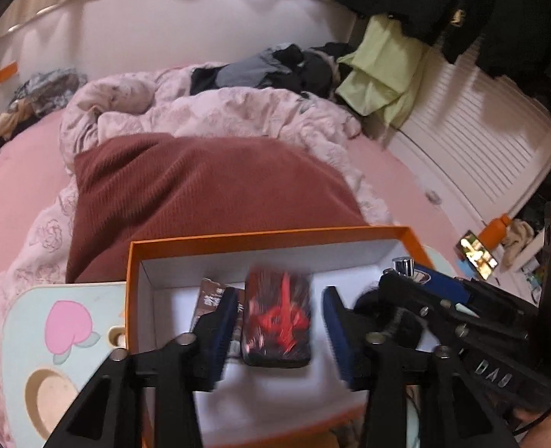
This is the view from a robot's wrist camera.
For this image, is the camera closer to pixel (231,120) or not, when compared with pixel (365,82)?
a: Yes
b: No
a

For this image, is the camera closer to pixel (344,295) or not, when compared with pixel (320,43)?
a: No
b: Yes
b

For this image, is the camera closer to pixel (310,385) or not, when compared with pixel (377,344)?
a: No
b: Yes
a

Give the depth of pixel (443,212) relative to the camera.
a: 1.619m
b: 0.712m
c: 2.441m
d: 1.074m
b

